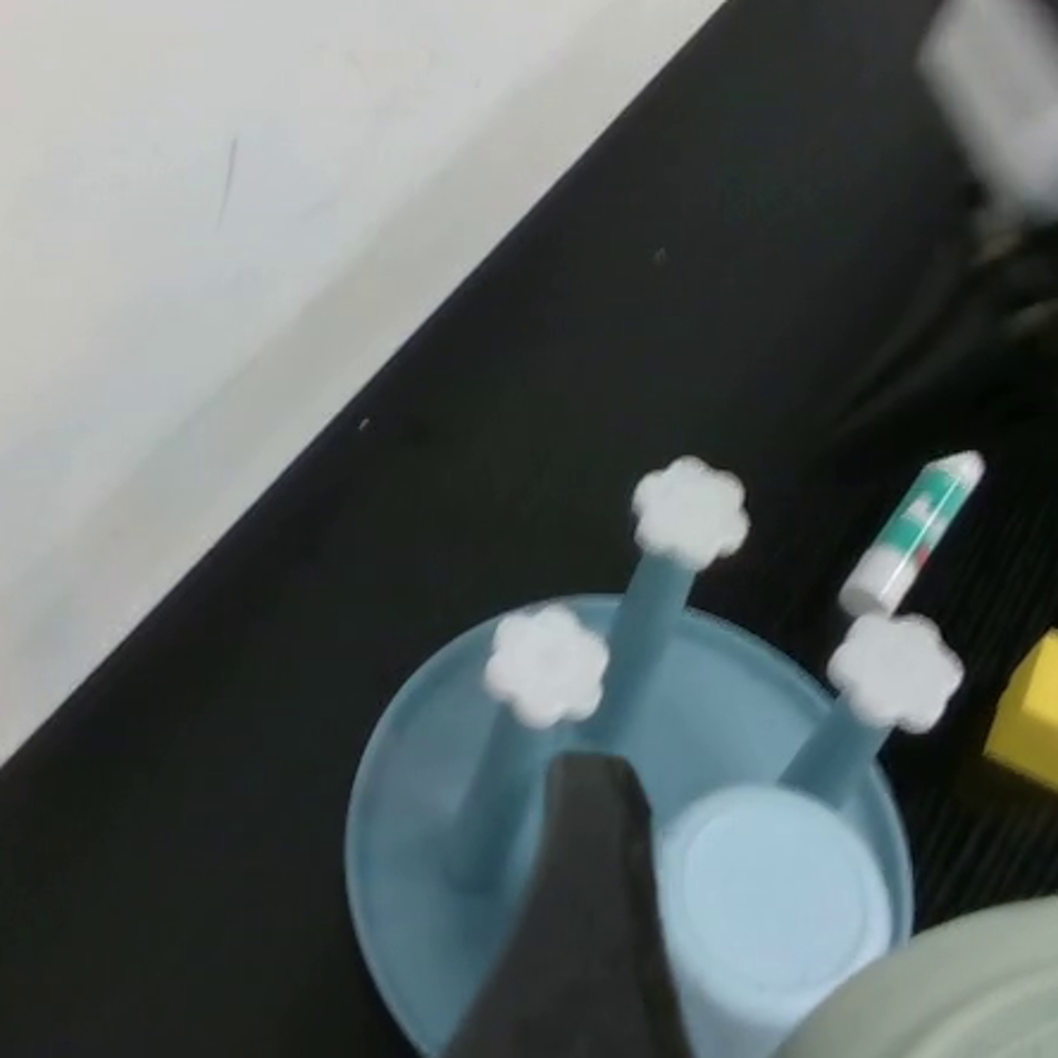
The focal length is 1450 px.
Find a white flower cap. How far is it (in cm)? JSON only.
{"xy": [544, 666], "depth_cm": 36.5}
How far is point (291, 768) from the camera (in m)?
0.514
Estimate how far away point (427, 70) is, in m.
0.484
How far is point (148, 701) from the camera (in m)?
0.524
